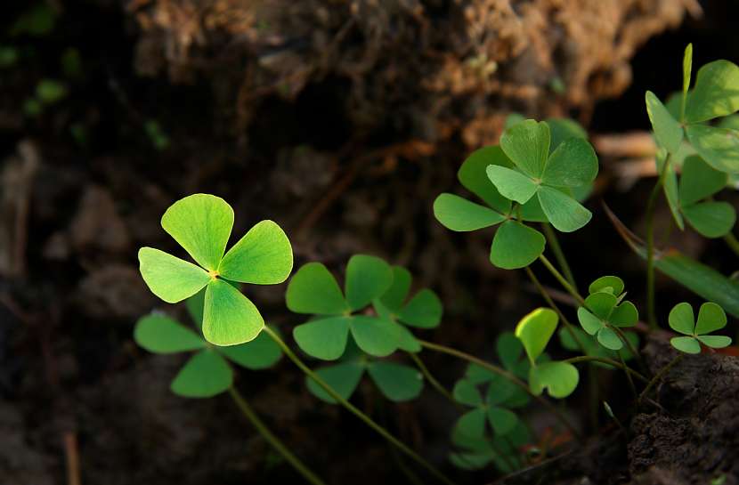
the shamrock seen at (217, 267) est. width: 3 centimetres.
the thin plant stem seen at (651, 243) distance to camera: 24 centimetres.
true distance the shamrock seen at (217, 267) to the thin plant stem seen at (651, 243): 9 centimetres.
